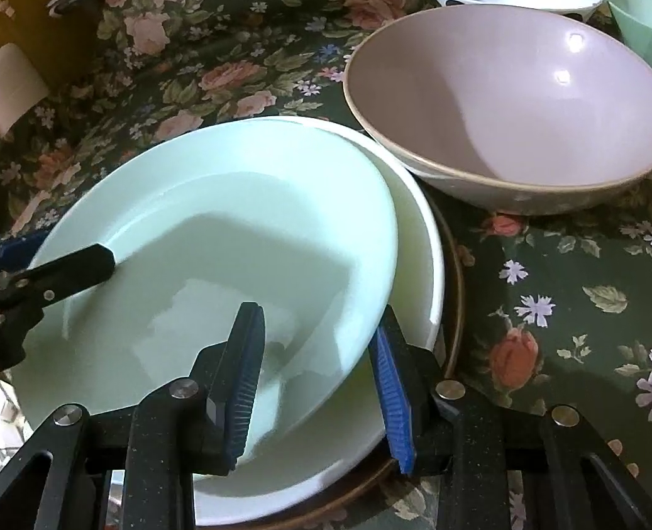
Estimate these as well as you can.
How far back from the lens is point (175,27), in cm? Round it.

Its depth is about 31 cm.

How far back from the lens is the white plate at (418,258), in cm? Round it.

Its depth is about 13 cm.

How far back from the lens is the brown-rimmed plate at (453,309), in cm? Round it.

Its depth is about 13 cm.

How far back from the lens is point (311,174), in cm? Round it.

Its depth is about 16 cm.

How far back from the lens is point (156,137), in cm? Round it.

Its depth is about 29 cm.

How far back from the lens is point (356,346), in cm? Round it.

Its depth is about 11 cm.

